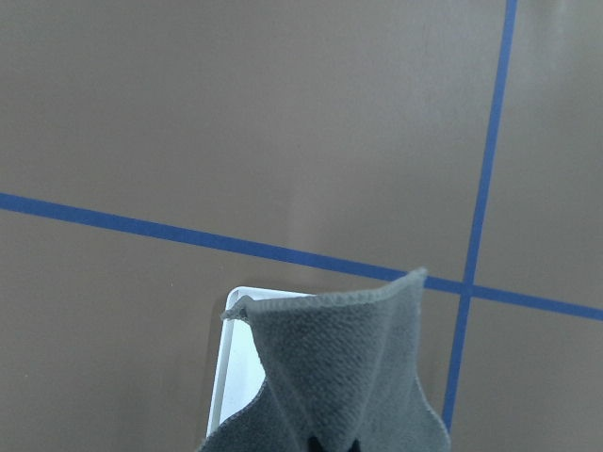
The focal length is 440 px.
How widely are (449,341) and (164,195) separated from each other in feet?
0.826

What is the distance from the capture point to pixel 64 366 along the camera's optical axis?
284mm

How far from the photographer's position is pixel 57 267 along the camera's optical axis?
28.5 cm

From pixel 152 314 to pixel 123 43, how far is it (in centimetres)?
18.5

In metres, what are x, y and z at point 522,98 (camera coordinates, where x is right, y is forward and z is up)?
(0.194, 0.384, 0.114)

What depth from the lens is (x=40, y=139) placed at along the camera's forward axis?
0.283 meters

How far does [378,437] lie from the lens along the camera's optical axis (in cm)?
13.2

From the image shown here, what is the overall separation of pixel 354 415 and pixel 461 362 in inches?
11.30

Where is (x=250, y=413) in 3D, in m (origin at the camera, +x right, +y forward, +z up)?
(-0.018, 0.150, -0.063)

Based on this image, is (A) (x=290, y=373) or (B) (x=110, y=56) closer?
(A) (x=290, y=373)

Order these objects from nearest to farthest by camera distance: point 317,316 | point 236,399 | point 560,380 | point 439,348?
point 317,316 < point 236,399 < point 439,348 < point 560,380

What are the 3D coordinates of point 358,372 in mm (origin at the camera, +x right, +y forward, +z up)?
(14, 107, -35)

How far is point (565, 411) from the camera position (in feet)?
1.278

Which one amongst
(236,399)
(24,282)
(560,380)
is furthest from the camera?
(560,380)

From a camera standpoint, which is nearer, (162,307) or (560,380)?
(162,307)

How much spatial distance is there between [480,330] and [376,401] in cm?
27.9

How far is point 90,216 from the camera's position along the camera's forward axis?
0.290 metres

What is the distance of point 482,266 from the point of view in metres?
0.370

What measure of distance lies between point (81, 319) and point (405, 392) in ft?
0.756

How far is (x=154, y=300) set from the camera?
30.0 cm

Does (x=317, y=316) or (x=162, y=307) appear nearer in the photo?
(x=317, y=316)

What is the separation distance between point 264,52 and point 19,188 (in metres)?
0.191

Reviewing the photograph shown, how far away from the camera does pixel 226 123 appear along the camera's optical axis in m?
0.315
